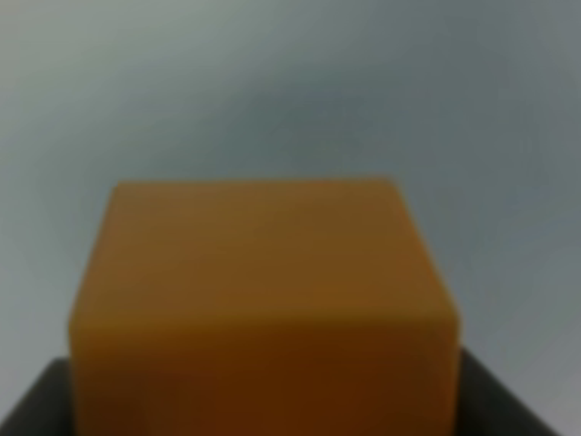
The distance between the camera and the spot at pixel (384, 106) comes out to 8 inches.
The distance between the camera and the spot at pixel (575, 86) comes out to 8 inches.
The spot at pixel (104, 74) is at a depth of 7 inches.
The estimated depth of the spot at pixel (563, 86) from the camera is 8 inches.
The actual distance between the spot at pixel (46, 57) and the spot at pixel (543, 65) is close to 4 inches.
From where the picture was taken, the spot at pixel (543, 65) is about 8 inches away.
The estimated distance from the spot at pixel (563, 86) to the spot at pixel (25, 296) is 5 inches.
